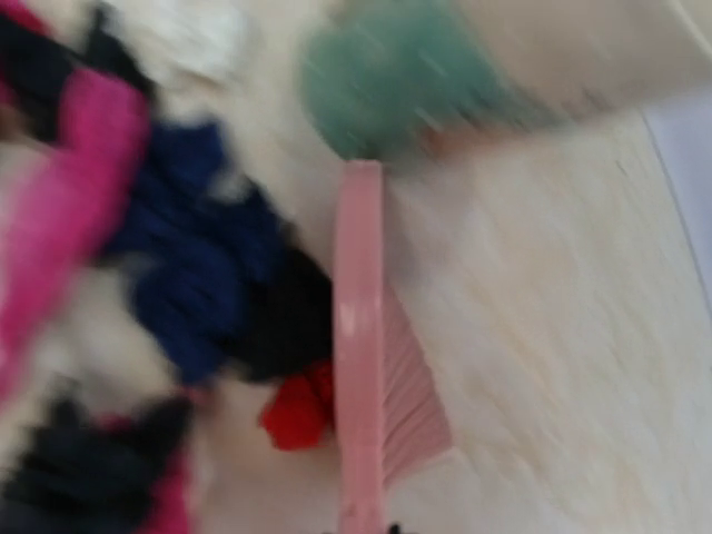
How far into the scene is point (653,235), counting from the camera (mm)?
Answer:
339
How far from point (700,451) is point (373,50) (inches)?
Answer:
13.8
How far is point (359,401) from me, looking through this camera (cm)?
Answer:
10.7
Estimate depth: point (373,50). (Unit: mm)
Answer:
177
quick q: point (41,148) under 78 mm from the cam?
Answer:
No.
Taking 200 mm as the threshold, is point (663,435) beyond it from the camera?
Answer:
Yes.
